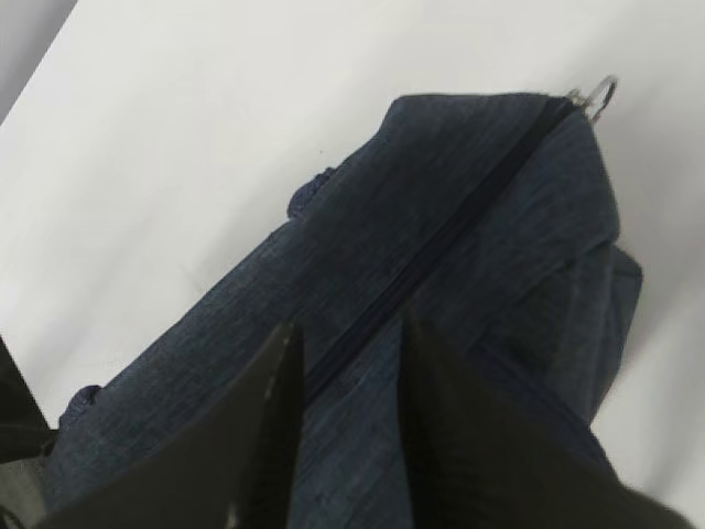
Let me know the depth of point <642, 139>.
Depth: 11.4in.
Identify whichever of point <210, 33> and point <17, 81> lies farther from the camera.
Point <17, 81> lies farther out.
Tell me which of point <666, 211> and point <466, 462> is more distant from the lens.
Point <666, 211> is the more distant one.
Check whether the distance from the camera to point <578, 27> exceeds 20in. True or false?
false
